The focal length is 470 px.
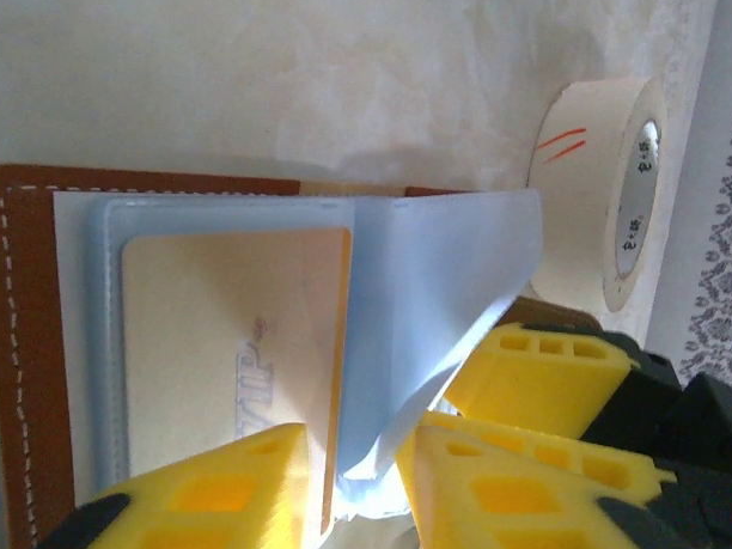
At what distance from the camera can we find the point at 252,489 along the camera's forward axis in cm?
6.7

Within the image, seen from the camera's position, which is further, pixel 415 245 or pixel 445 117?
pixel 445 117

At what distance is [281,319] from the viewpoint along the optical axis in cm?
10.3

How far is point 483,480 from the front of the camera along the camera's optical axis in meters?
0.070

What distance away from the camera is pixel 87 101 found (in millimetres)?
76

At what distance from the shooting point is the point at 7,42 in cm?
6.7

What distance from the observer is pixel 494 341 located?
0.165 m

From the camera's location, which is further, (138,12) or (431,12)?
(431,12)

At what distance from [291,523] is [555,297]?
202 millimetres

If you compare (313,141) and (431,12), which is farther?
(431,12)

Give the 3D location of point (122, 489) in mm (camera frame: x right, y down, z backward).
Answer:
(-34, 30, -65)

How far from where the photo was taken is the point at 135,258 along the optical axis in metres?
0.076

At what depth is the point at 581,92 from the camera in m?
0.220

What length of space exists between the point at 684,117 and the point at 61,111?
60.3 cm

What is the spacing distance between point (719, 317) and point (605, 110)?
1.715 ft

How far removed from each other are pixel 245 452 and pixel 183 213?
42 millimetres

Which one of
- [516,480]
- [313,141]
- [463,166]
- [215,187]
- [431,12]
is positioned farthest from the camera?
[463,166]

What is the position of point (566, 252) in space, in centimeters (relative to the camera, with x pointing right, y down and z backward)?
(9.1, -1.0, -21.5)

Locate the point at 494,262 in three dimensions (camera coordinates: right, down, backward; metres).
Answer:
(0.046, -0.004, -0.170)

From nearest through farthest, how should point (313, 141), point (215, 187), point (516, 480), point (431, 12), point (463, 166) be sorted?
point (516, 480), point (215, 187), point (313, 141), point (431, 12), point (463, 166)

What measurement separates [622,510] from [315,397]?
0.071m

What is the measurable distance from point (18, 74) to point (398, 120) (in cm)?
9.4

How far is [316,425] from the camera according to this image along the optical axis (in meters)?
0.118
